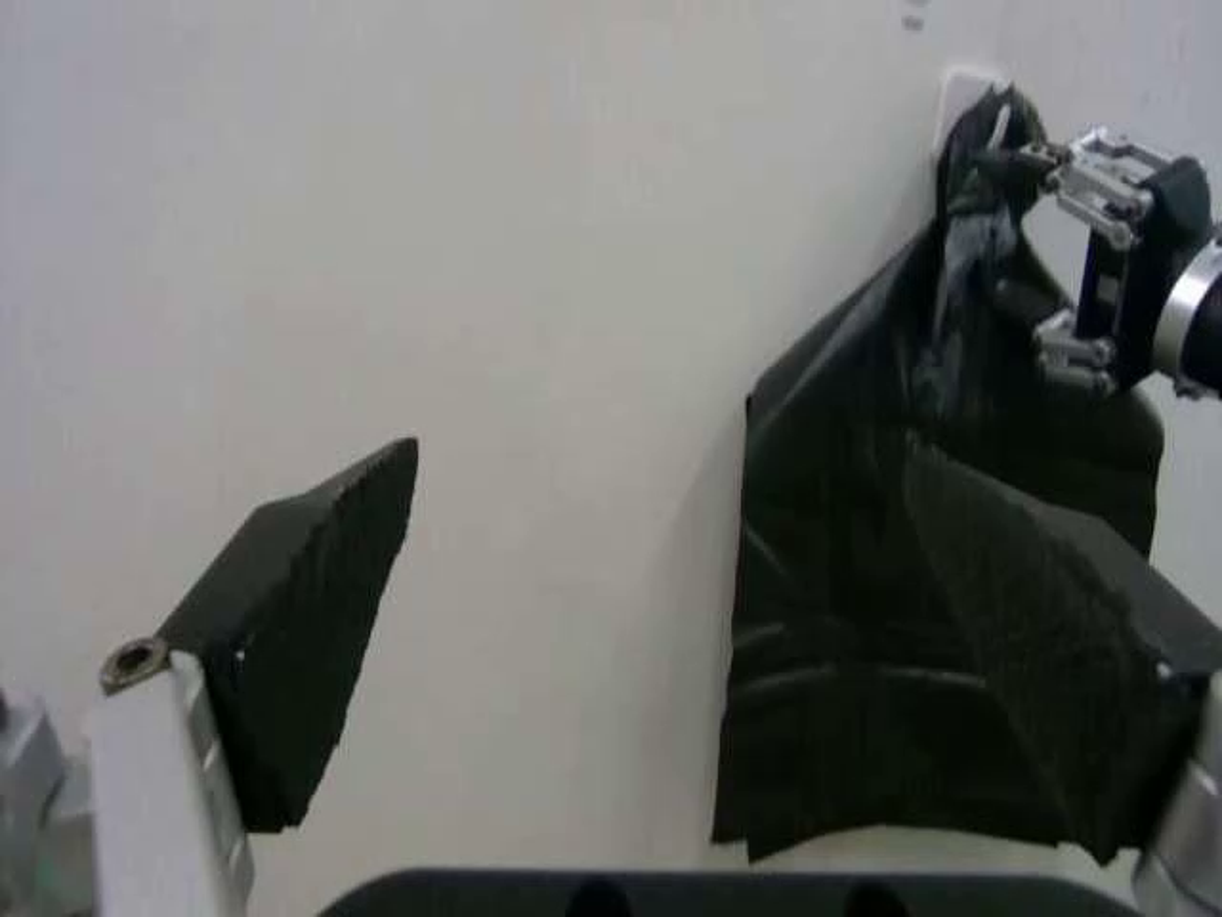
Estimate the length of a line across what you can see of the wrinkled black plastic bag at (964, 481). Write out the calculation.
Real span: about 32.1 cm
Edge pixels: (744, 464), (1153, 496)
Apparent span = sqrt((1153 - 744)^2 + (496 - 464)^2) = 410 px
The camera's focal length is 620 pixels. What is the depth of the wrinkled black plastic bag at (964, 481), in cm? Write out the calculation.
Distance from the camera = focal length * real span / apparent span = 620 * 32.1 / 410 = 48.5 cm
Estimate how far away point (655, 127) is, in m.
0.435
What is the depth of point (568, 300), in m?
0.443
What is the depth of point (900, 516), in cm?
46.2
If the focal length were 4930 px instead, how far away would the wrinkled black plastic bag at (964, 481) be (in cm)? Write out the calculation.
Distance from the camera = focal length * real span / apparent span = 4930 * 32.1 / 410 = 386.0 cm
